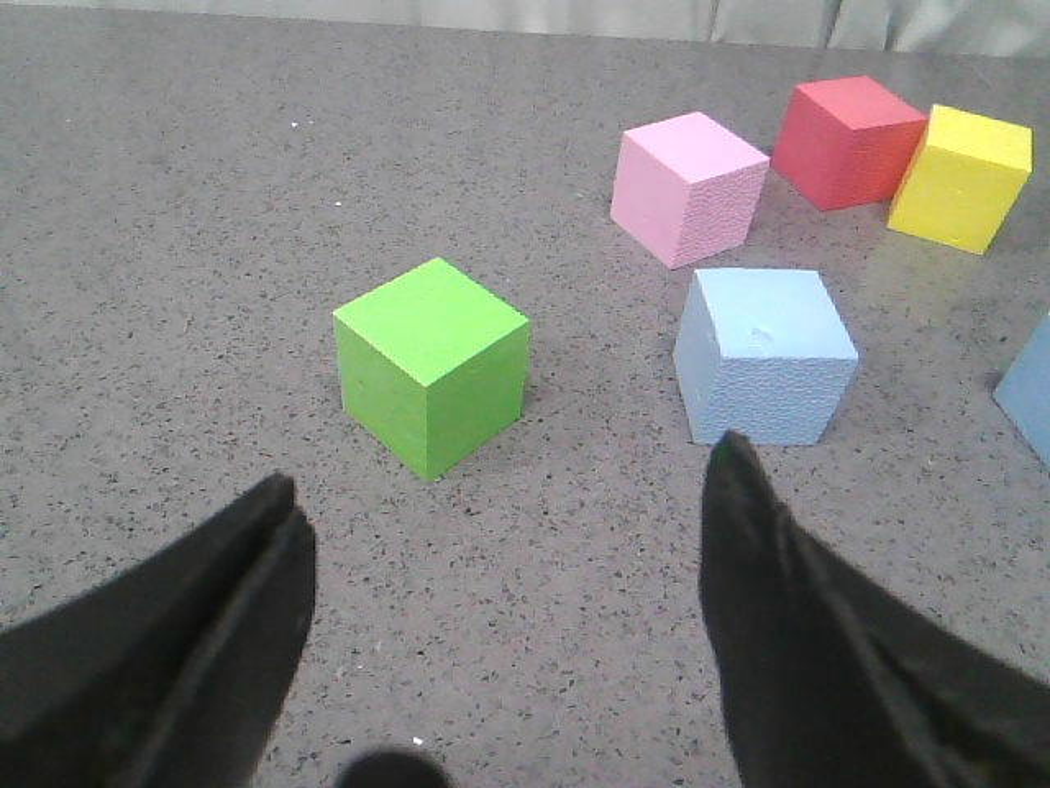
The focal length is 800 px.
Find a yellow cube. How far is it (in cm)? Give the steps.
Position in the image: (968, 171)
Edges: (945, 244), (982, 116)
Size in pixels = sqrt((982 - 945)**2 + (244 - 116)**2) = 133 px
Physical size ~ 8.2 cm
Distance = focal length * physical size / size in pixels = 800 * 8.2 / 133 = 49.3 cm
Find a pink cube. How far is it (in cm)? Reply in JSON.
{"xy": [686, 187], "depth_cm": 44.5}
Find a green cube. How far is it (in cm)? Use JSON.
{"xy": [432, 352], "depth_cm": 32.7}
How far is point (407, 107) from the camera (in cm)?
60.5
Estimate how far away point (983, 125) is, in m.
0.508
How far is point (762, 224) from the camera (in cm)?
52.4
